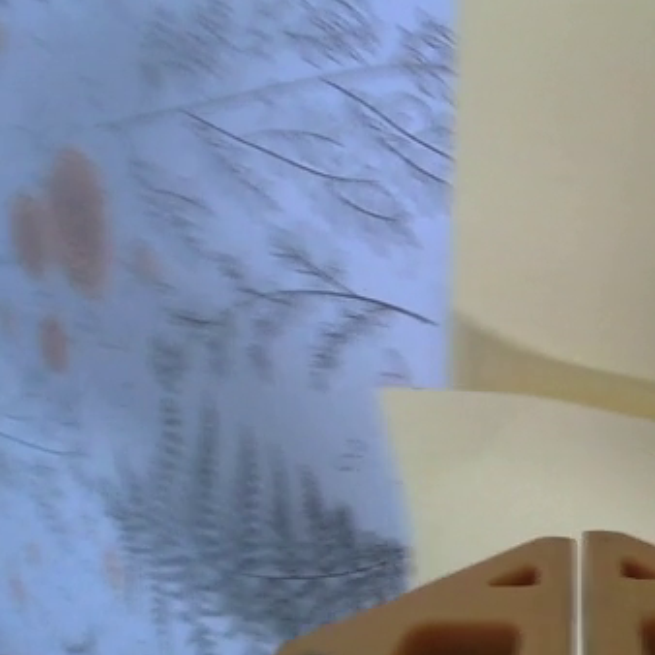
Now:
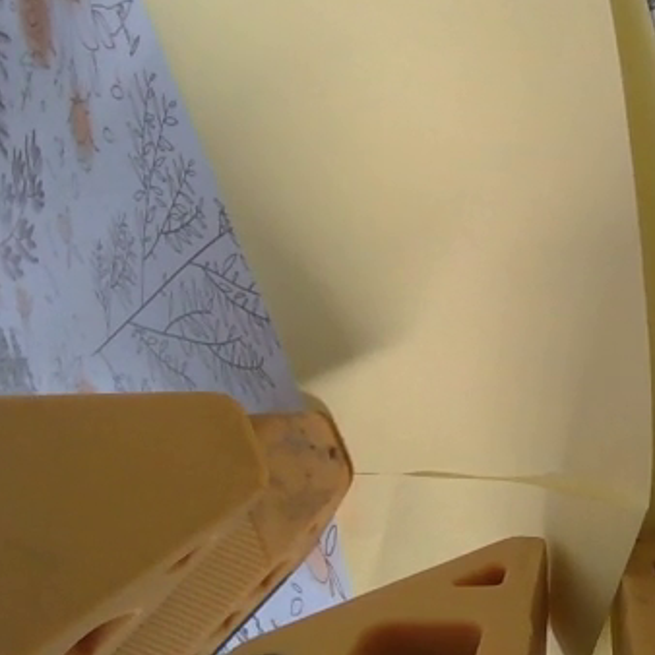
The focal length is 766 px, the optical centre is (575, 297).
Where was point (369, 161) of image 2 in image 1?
out of view
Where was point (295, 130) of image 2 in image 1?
[582, 1]
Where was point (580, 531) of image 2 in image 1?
out of view
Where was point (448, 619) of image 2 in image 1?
on the gripper
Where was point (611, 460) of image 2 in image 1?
out of view
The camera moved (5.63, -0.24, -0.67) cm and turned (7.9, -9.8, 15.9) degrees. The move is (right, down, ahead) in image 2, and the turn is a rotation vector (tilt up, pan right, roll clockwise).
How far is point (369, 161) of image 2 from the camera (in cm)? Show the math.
Match in image 1: out of view, so can't triangulate
Depth: about 11.1 cm
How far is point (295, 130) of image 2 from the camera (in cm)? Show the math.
Match in image 1: (582, 1)
Lens distortion: small
Without the rotation = (582, 1) rotated by (-7.9, 9.8, -15.9) degrees = (645, 105)
Shift in x = 645 - 295 = 350 px
Pixels from centre = 645 - 575 = 70 px
Depth = (focal length * move right - pixels from centre * move ahead) / shift = (766 * 5.63 - 70 * (-0.67)) / 350 = (4312.58 - (-46.9)) / 350 = 4359.48 / 350 = 12.5 cm
